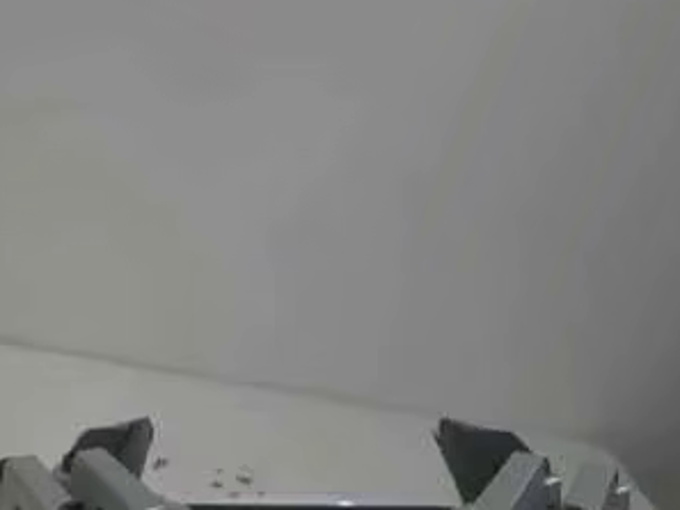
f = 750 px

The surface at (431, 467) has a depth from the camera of 0.54m.
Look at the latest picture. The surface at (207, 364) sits 0.61m from the camera.
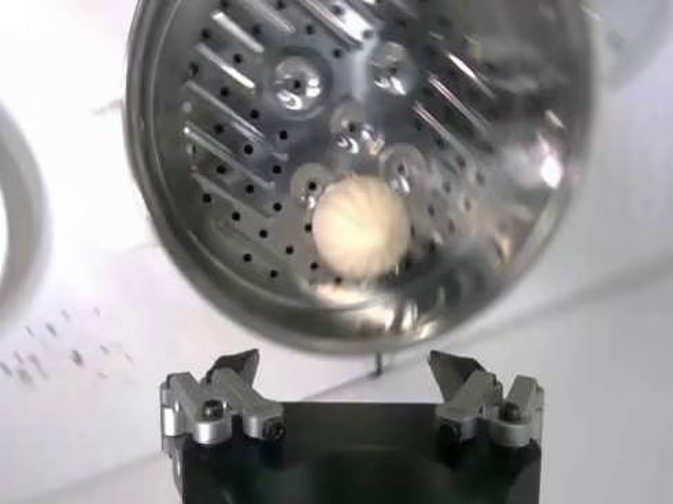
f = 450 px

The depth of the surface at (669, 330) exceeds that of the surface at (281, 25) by 0.12m.
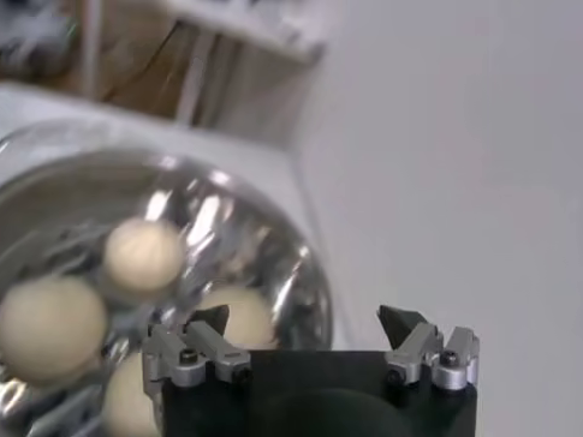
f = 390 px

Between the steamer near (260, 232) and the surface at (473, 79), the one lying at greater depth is the surface at (473, 79).
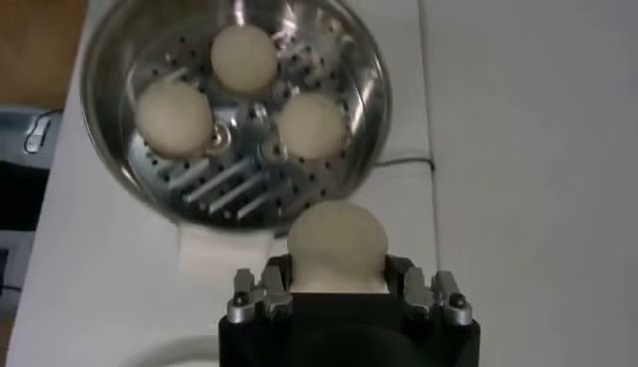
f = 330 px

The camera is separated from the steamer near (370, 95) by 0.36m.
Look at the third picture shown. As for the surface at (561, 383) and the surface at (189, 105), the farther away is the surface at (189, 105).
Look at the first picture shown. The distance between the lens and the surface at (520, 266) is 0.60m.
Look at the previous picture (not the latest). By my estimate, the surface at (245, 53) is 1.47m from the camera.
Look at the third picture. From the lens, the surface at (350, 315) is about 0.64m away.
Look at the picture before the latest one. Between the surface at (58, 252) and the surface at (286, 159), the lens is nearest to the surface at (58, 252).
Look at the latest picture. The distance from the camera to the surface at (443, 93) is 0.57m.
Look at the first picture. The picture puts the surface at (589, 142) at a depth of 0.58m.
